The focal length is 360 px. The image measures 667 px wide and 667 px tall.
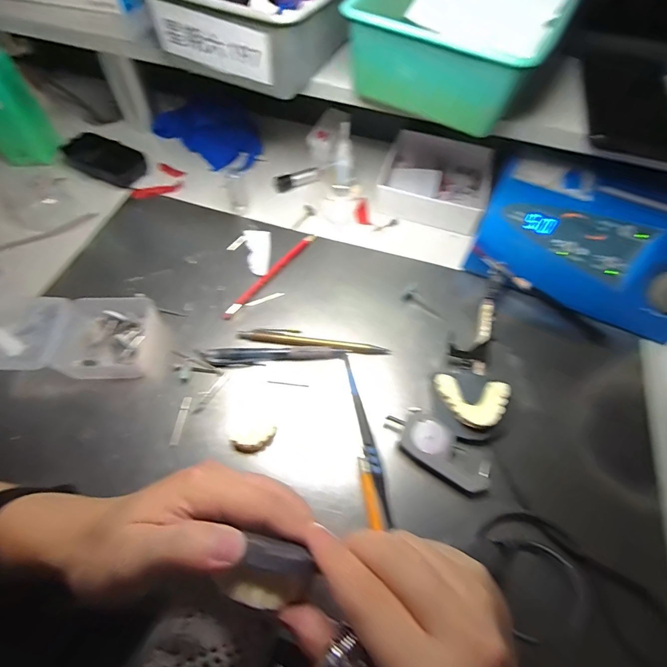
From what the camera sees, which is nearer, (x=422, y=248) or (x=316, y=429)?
(x=316, y=429)

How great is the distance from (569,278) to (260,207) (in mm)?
358

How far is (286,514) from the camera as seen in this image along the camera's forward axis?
0.204 metres

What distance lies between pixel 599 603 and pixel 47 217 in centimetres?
67.7

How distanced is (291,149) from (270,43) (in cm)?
21.9

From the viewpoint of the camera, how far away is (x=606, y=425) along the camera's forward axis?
17.77 inches

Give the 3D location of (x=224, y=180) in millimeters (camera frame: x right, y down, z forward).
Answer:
(-143, -201, 477)

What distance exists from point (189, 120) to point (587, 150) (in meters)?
0.487

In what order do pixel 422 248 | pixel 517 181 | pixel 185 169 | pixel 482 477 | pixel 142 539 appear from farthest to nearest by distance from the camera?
1. pixel 185 169
2. pixel 422 248
3. pixel 517 181
4. pixel 482 477
5. pixel 142 539

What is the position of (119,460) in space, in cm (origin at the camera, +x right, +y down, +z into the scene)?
(-17.9, 10.5, 30.3)

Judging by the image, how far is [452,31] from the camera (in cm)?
40.3

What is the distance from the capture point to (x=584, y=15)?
1023 millimetres

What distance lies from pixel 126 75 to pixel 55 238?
23.7cm

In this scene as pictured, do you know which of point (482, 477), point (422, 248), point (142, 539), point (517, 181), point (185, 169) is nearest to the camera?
point (142, 539)

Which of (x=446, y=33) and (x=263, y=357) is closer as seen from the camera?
(x=263, y=357)

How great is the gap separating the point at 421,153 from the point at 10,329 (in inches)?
19.54

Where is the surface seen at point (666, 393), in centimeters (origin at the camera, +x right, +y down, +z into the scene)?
(31.2, 5.6, 34.2)

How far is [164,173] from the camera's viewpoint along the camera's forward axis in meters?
0.484

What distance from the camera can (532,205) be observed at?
371 millimetres

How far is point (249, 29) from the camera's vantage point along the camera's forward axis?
29.3 cm

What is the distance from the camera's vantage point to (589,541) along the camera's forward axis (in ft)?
1.334

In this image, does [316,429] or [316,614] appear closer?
[316,614]

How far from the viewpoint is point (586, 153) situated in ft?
1.066
